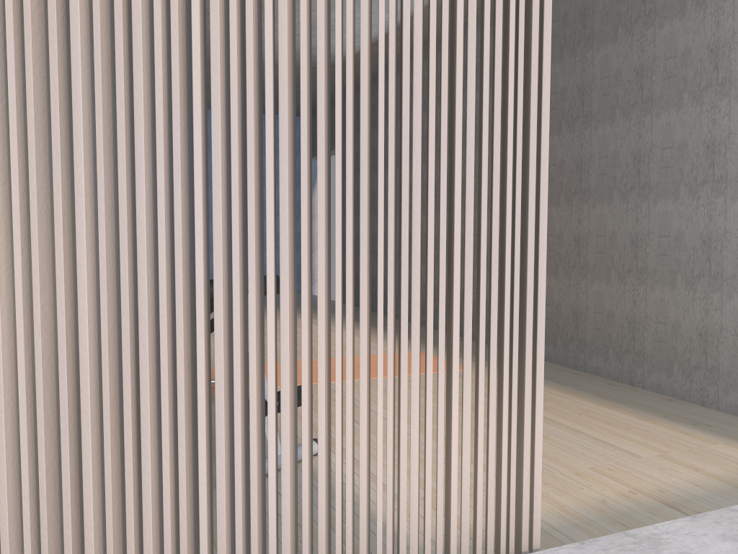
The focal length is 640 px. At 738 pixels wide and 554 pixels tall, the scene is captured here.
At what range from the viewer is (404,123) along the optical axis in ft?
3.89

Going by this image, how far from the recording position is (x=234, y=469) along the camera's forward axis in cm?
111

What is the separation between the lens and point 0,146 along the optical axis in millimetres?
943

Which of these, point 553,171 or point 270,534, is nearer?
point 270,534

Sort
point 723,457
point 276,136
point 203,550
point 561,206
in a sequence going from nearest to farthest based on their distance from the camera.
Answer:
point 203,550
point 723,457
point 561,206
point 276,136

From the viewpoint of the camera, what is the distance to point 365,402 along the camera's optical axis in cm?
119

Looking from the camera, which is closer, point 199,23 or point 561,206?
point 199,23

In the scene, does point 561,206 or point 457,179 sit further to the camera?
point 561,206

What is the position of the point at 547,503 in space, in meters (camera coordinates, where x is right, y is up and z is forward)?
(0.61, -0.78, 2.20)

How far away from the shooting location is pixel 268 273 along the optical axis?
1102 millimetres

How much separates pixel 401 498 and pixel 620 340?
3135 mm

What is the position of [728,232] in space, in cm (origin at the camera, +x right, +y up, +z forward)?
(185, 23, 329)

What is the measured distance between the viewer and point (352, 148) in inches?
45.5

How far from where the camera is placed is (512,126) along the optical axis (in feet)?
4.18

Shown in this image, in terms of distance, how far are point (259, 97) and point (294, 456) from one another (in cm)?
65

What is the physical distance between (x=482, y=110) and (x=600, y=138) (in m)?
3.17

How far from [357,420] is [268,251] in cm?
220

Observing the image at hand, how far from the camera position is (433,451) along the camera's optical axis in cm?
272

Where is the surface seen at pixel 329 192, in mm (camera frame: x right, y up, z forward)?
(-72, 155, 1180)

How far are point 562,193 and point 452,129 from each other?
3.43 metres

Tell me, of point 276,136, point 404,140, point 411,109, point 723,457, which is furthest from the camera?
point 276,136

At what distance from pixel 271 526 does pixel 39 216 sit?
648mm

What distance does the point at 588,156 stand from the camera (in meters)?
4.21
